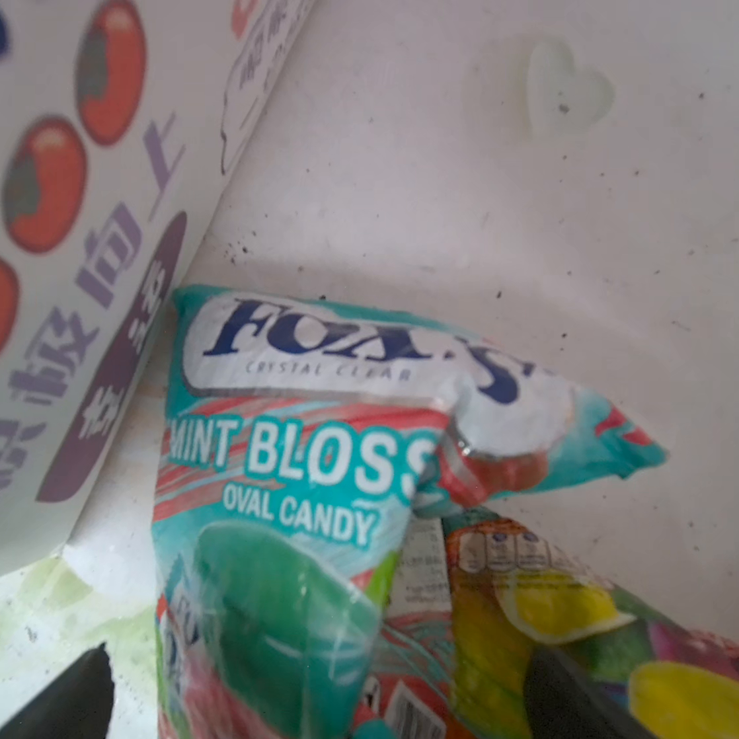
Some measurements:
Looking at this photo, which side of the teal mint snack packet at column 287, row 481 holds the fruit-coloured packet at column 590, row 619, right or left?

right

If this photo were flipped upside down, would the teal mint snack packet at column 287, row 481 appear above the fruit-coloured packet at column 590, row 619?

no

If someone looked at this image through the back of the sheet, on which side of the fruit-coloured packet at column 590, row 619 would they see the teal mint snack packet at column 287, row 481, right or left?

right

